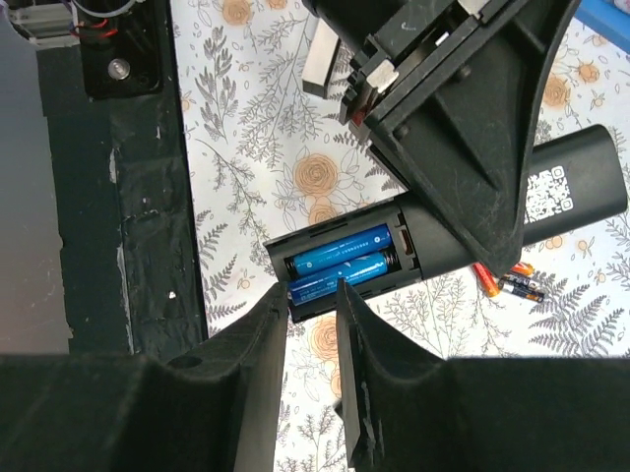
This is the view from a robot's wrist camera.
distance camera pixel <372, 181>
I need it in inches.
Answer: 13.9
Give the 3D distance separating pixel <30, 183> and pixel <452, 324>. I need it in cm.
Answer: 40.3
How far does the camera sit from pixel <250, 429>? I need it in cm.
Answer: 7.0
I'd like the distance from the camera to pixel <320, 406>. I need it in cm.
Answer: 33.7
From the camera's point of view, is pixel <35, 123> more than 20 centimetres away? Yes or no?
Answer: yes
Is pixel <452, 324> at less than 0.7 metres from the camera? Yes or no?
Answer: yes
